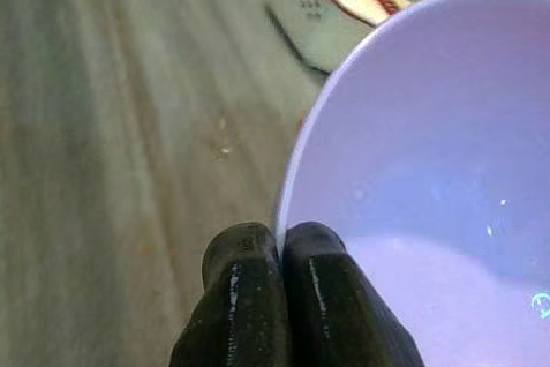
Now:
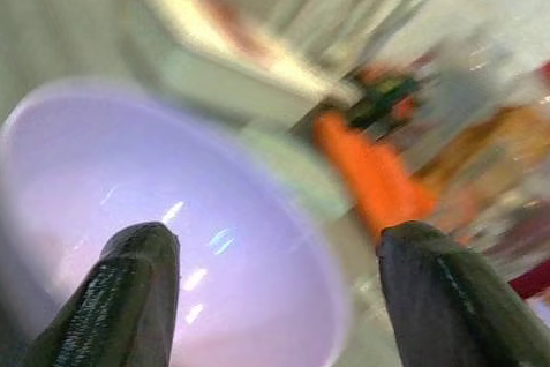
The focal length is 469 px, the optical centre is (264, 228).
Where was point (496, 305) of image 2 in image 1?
on the gripper
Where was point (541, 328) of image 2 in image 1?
on the gripper
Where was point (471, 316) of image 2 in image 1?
on the gripper
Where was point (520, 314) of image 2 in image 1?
on the gripper
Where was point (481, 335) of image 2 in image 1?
on the gripper
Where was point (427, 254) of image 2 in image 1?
on the gripper
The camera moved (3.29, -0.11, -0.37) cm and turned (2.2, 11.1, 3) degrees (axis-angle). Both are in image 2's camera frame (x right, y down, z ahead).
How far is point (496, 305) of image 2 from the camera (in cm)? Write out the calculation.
Same point in image 1: it moves with the camera, so can't triangulate
Estimated depth ≈ 6.5 cm
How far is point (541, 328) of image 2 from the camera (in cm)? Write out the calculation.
Same point in image 1: it moves with the camera, so can't triangulate
Estimated depth ≈ 6.2 cm
